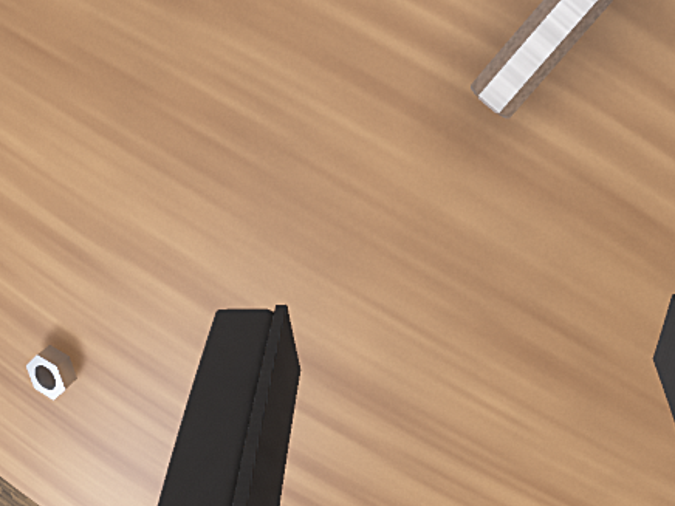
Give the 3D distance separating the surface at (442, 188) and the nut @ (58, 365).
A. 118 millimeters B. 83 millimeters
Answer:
A
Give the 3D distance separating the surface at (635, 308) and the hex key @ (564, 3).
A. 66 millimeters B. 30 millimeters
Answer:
A
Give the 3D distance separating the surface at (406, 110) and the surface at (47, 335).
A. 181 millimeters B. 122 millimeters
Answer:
B
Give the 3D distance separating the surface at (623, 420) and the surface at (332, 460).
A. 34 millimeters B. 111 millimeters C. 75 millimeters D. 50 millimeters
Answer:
C
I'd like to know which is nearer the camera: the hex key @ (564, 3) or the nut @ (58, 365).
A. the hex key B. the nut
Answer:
A
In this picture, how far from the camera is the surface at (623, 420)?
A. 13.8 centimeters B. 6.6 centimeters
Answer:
A
